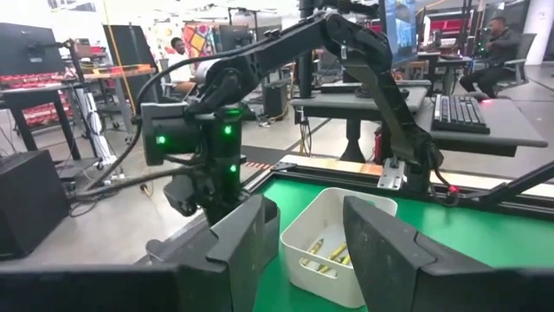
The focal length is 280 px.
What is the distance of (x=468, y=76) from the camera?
3.522 meters

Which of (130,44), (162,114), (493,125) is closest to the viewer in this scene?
(162,114)

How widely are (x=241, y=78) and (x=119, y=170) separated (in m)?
3.226

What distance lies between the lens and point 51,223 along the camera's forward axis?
6.943ft

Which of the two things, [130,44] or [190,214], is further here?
[130,44]

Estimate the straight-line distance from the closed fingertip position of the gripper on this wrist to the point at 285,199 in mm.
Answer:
575

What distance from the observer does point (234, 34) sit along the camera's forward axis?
161.26 inches

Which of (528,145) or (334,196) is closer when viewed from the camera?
(334,196)

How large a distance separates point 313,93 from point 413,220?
0.742 meters

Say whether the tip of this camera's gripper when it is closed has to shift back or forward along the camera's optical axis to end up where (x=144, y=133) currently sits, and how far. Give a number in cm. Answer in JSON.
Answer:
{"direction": "forward", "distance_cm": 22.4}

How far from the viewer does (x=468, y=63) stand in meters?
3.273

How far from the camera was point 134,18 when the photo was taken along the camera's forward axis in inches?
197.08

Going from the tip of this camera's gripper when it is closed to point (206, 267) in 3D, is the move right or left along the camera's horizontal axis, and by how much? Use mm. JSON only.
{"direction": "left", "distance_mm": 25}

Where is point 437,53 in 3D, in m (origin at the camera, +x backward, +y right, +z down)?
(-3.188, 1.812, -1.206)

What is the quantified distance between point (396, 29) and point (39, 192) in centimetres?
250.5

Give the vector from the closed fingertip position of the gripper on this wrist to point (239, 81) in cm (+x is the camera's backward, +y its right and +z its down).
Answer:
(-25.0, -6.2, -11.8)

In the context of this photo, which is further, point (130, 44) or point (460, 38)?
point (130, 44)

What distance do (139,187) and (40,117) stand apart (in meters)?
2.900

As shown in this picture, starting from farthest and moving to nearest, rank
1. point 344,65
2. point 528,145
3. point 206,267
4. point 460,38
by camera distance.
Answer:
1. point 460,38
2. point 528,145
3. point 344,65
4. point 206,267

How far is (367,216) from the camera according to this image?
85 mm

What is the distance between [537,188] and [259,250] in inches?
31.59

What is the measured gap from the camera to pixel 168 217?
86.44 inches

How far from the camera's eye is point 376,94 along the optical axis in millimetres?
515

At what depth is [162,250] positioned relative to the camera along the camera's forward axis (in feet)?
1.428

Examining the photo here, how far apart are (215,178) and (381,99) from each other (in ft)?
1.104

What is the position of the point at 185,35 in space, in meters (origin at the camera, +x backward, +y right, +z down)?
(-5.750, -1.935, -2.544)

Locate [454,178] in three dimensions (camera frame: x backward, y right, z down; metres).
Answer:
(-0.694, 0.437, 0.051)
